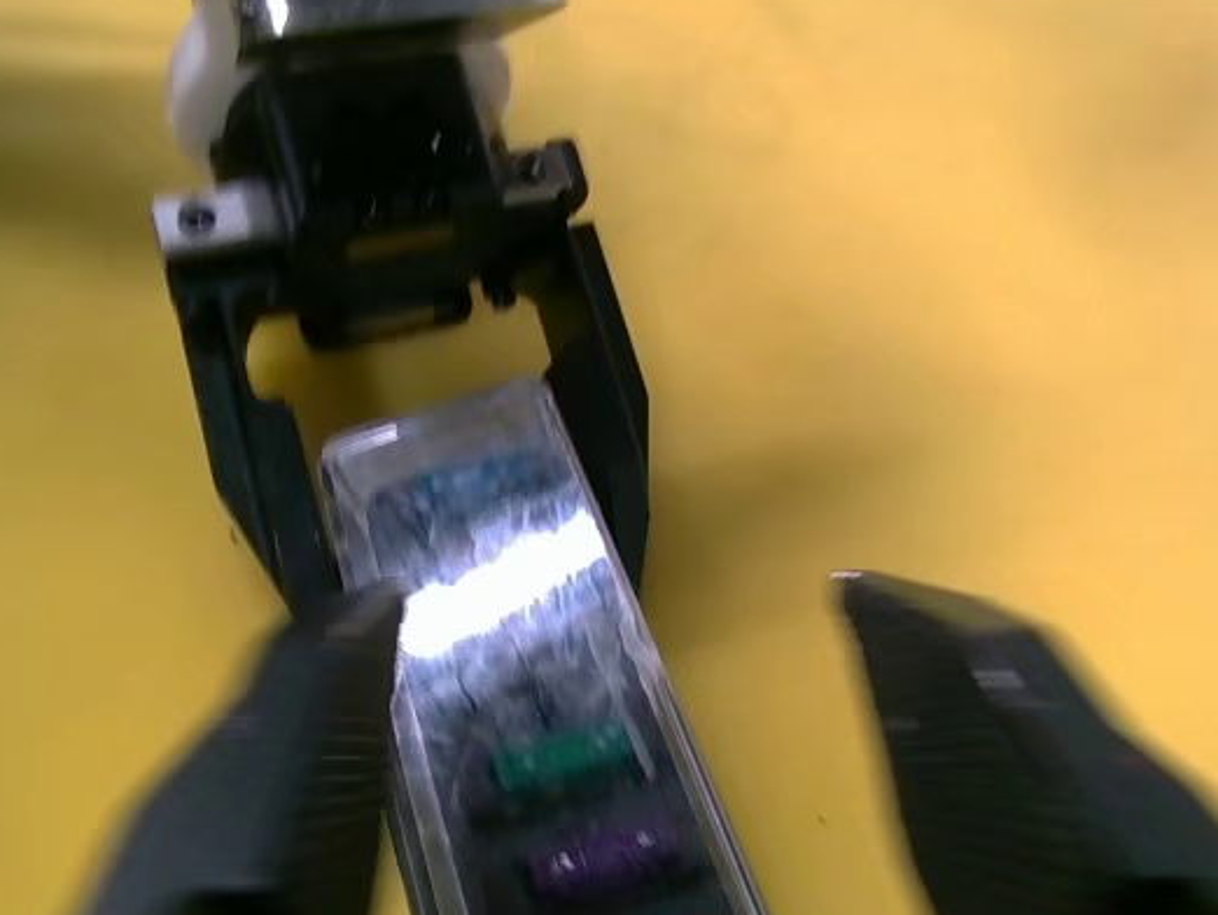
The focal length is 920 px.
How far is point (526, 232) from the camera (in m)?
0.171
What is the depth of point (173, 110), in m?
0.172
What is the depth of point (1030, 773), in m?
0.068
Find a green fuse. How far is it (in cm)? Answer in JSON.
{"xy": [558, 762], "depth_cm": 12.3}
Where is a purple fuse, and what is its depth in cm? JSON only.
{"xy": [584, 867], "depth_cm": 11.6}
